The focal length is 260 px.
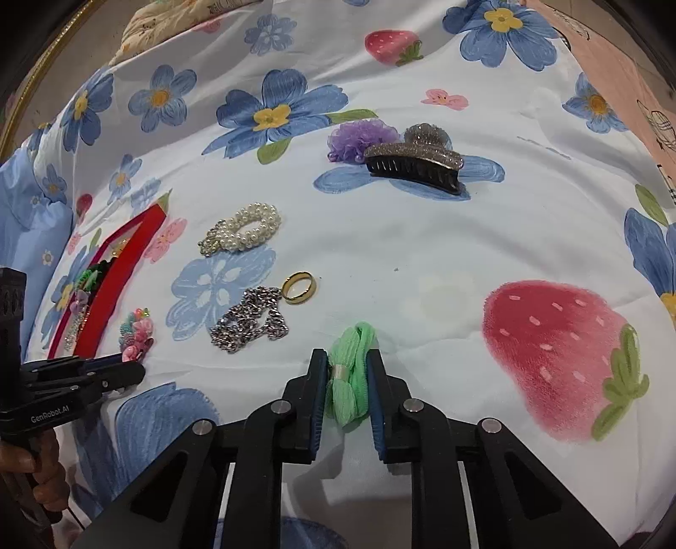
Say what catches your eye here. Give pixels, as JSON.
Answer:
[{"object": "gold ring", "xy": [299, 287]}, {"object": "green hair tie", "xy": [351, 380]}]

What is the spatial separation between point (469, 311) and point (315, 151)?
268 millimetres

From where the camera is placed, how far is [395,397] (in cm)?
8.5

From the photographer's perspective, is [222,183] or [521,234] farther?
[222,183]

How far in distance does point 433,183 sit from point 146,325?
28.2cm

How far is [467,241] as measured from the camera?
158 millimetres

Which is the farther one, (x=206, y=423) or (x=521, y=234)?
(x=521, y=234)

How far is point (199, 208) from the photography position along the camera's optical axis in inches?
11.20

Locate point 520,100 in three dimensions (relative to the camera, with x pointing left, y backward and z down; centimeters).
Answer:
(-30.3, -27.6, -32.3)

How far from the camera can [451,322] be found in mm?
128

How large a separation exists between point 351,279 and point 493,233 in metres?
0.104

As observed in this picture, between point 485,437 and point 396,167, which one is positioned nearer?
point 485,437

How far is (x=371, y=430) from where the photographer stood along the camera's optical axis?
0.100m

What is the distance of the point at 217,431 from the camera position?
0.067 meters

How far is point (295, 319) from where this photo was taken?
0.510 ft

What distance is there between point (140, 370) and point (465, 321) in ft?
0.751

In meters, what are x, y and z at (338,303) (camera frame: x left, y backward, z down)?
(0.003, -0.154, 0.008)

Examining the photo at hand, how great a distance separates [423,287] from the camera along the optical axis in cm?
14.7
